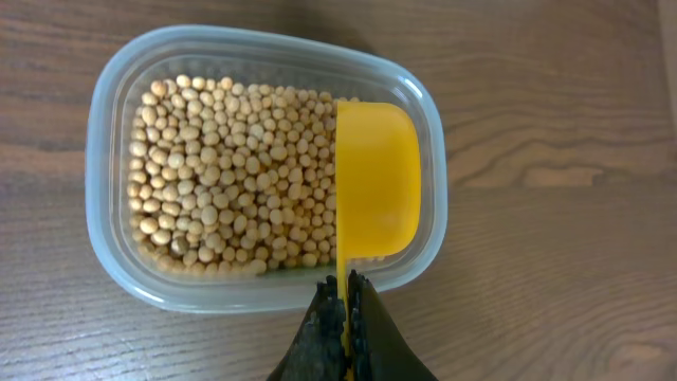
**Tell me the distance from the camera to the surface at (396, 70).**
17.9 cm

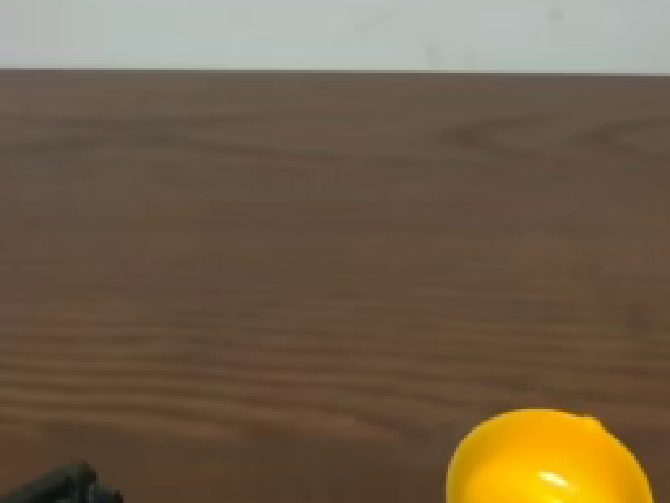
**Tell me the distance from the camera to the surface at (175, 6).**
62.3 cm

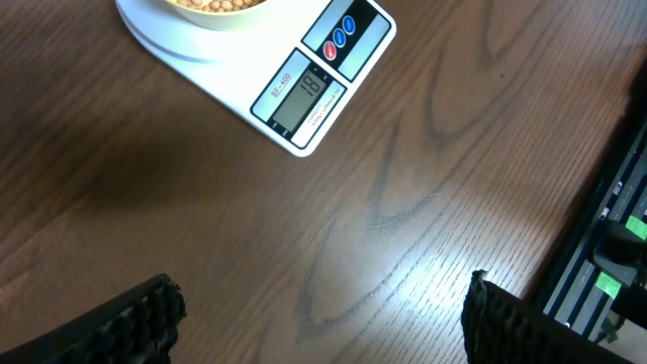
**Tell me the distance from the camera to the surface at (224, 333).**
27.6 cm

